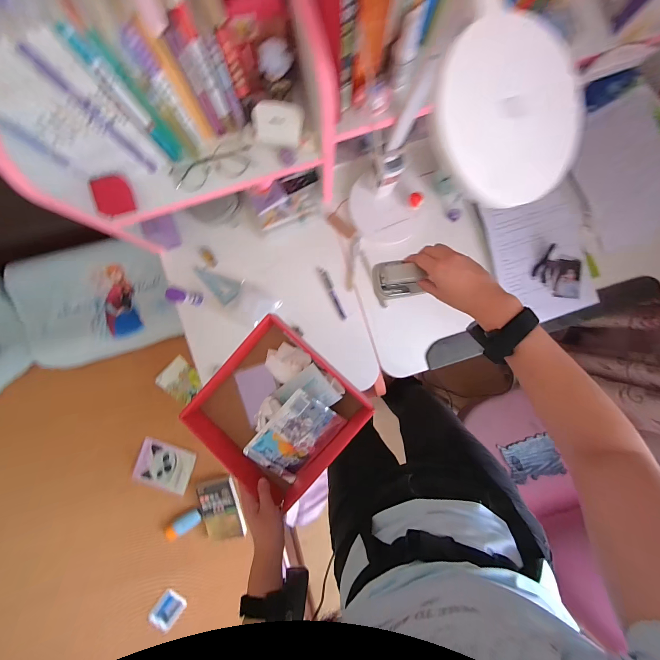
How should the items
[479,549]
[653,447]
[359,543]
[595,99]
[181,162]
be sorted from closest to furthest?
1. [479,549]
2. [359,543]
3. [181,162]
4. [595,99]
5. [653,447]

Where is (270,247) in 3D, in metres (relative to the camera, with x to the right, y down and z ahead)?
(-0.131, -0.181, 0.678)

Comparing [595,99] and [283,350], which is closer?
[283,350]

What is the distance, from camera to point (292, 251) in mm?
687

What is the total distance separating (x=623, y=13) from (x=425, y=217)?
384 mm

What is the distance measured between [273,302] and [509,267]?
0.542 m

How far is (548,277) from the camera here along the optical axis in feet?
2.322

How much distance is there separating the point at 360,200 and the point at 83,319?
2.693 ft

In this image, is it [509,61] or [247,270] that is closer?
[509,61]

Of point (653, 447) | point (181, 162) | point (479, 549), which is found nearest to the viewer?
point (479, 549)

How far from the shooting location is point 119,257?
78.0cm

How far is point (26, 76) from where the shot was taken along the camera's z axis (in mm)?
314

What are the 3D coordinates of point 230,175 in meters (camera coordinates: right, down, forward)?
(-0.167, -0.259, 0.515)

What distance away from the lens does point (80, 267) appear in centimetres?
78.4

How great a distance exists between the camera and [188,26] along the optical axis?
33.8cm

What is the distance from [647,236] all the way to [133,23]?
1.016m

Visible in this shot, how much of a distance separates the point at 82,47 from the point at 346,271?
51.0 cm

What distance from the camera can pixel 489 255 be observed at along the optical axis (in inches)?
27.30

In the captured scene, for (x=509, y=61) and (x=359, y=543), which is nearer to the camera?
(x=509, y=61)

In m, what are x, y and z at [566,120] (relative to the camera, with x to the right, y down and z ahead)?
(0.226, -0.200, 0.293)

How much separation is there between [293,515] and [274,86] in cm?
118.7

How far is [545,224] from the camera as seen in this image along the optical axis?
2.285 ft

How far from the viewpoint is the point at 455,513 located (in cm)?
41.2
